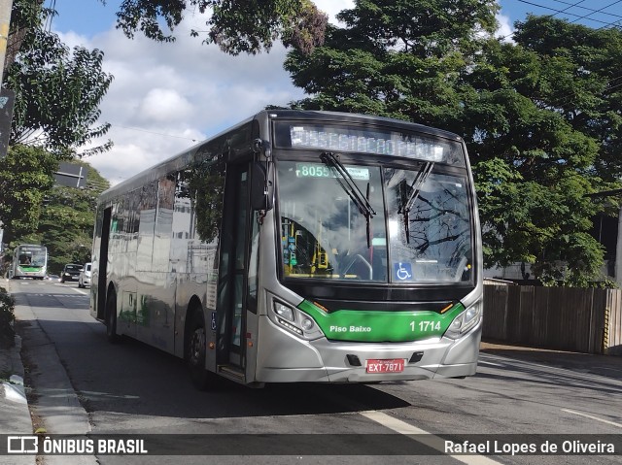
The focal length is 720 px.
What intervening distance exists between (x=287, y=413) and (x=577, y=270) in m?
19.3

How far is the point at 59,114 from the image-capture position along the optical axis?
13.1 meters

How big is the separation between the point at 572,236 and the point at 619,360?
5.39 metres

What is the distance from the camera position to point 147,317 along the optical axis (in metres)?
11.5

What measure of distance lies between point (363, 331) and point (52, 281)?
64.5 m

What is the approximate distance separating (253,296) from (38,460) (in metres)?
2.46

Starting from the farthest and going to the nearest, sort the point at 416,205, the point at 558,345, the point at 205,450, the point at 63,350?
the point at 558,345
the point at 63,350
the point at 416,205
the point at 205,450

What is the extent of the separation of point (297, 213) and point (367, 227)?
0.74 m

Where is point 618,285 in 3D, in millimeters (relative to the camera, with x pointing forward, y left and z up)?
(28516, -12225, -2124)

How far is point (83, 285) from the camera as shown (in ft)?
166

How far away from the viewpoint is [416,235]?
761 centimetres

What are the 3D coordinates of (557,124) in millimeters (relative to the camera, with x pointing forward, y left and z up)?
(22984, -7892, 3456)

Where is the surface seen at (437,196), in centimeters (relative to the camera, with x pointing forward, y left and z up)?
(793, -140, 40)

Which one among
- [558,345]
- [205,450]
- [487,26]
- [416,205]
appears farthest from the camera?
[487,26]

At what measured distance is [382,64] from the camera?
24.6m

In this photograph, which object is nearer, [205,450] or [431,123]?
[205,450]

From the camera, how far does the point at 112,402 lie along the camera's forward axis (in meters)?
8.44

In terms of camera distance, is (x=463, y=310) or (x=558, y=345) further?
(x=558, y=345)

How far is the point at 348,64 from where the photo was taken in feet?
79.1

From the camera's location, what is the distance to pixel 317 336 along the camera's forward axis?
7055mm

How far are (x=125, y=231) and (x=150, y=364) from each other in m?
2.87

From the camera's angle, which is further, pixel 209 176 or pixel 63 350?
pixel 63 350

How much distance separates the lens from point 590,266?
78.4ft
